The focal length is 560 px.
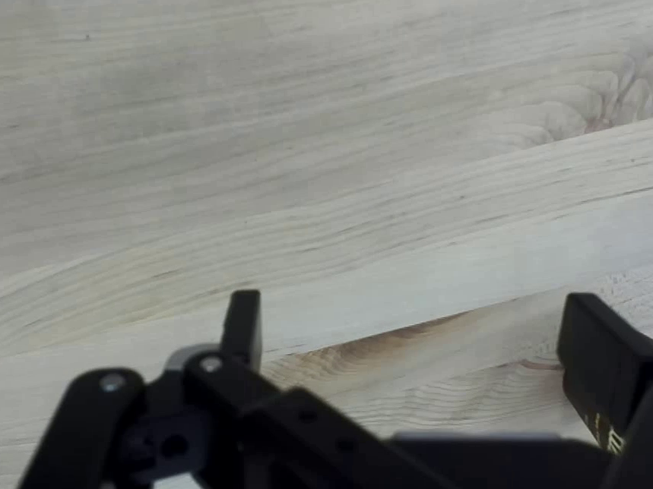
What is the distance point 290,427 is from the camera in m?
0.089

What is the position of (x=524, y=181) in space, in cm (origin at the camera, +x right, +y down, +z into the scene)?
(10.2, -3.2, 29.3)

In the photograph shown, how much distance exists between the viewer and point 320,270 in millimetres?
292

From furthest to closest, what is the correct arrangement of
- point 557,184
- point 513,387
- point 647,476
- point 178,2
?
1. point 513,387
2. point 557,184
3. point 178,2
4. point 647,476

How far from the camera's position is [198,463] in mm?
115

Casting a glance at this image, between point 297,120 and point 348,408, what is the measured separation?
0.170 meters

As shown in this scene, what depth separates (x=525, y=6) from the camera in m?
0.261

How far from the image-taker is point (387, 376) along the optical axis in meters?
0.324

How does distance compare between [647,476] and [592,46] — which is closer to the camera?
[647,476]

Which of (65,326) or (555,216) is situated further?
(555,216)

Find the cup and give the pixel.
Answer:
(603, 432)

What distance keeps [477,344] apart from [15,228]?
0.252 meters

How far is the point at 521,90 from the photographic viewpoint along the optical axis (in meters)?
0.275

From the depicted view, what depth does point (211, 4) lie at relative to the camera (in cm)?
23.8

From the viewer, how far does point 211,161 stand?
261mm

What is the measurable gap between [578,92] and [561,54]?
2.2 cm

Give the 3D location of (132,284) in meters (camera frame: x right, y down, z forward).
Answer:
(-0.098, 0.020, 0.277)

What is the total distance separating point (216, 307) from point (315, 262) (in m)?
0.057
